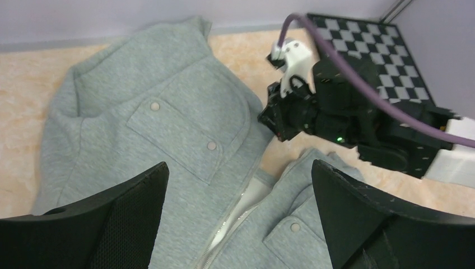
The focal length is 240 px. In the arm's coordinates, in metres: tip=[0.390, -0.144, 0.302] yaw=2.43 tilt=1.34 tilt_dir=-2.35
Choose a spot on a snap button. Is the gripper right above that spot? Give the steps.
Snap button: at (296, 226)
Where the gripper would land: (199, 220)
Gap right in the picture ≈ 0.160 m
Gap up in the picture ≈ -0.007 m
Picture right, in the arm's axes = (cos(yaw), sin(yaw)) = (cos(2.43), sin(2.43)) = (-0.757, 0.653)
Picture up, in the arm's axes = (-sin(yaw), cos(yaw)) = (-0.653, -0.757)
Move = gap right × picture right + gap up × picture up = 0.160 × (-0.757, 0.653) + (-0.007) × (-0.653, -0.757) = (-0.117, 0.110) m
New position = tip + move = (0.390, -0.144) + (-0.117, 0.110) = (0.273, -0.034) m
Length of the move = √((-0.117)² + 0.110²) = 0.161 m
Lined up (within 0.02 m)? 0.161 ≥ 0.02, so no
